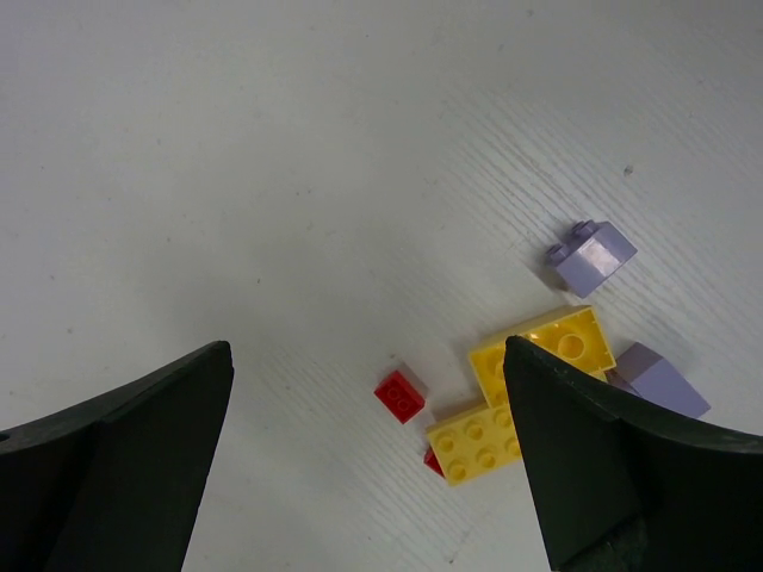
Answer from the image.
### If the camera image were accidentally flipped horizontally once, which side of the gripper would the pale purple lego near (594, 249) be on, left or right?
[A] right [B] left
B

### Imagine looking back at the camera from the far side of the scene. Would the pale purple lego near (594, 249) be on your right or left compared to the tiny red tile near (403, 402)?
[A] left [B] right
A

